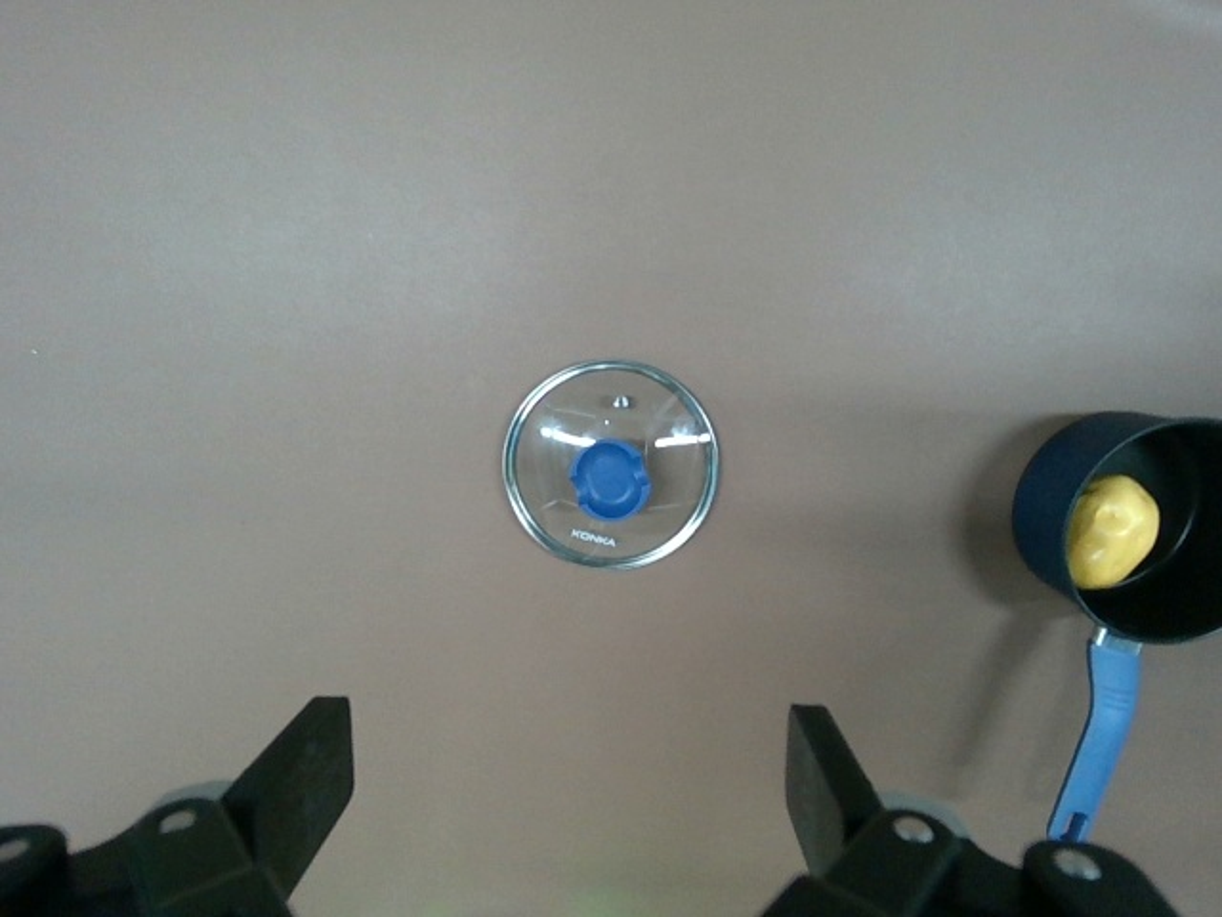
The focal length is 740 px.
How wide should I open the fingers to get around the blue knob in cm?
5.2 centimeters.
How far is the blue knob from where the picture was taken in cm?
54.7 centimeters.
